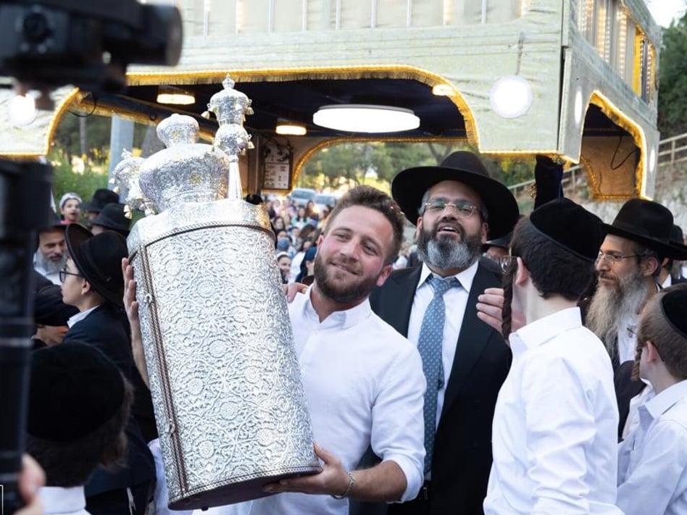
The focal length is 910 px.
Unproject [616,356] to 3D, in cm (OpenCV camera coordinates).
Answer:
(142, 51, 470)

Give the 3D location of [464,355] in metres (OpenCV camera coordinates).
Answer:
(0.50, 0.40, 3.74)

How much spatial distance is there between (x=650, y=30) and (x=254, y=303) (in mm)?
7133

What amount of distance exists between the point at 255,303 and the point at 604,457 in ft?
3.78

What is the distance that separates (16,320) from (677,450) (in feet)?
8.30

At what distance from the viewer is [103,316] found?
13.0 ft

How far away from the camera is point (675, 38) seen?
33.9m

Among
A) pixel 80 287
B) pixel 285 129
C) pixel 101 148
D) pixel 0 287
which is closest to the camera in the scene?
pixel 0 287

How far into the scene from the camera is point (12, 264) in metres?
1.14

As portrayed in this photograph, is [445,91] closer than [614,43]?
Yes

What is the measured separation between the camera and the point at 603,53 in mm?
6874

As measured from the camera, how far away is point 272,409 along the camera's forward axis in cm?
240

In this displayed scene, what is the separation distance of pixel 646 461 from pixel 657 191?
26.6 metres

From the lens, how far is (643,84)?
8.52 meters

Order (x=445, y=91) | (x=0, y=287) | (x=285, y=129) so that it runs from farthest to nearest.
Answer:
(x=285, y=129) > (x=445, y=91) > (x=0, y=287)

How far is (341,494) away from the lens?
8.69 feet

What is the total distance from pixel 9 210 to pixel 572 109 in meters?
5.06

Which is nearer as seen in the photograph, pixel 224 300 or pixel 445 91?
pixel 224 300

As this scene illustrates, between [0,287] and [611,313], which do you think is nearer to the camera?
[0,287]

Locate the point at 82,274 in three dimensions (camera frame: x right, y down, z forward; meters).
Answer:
(-1.15, 0.08, 4.02)

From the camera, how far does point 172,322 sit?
2429 mm

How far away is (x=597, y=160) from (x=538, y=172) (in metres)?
3.50

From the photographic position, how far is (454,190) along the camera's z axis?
13.5 feet
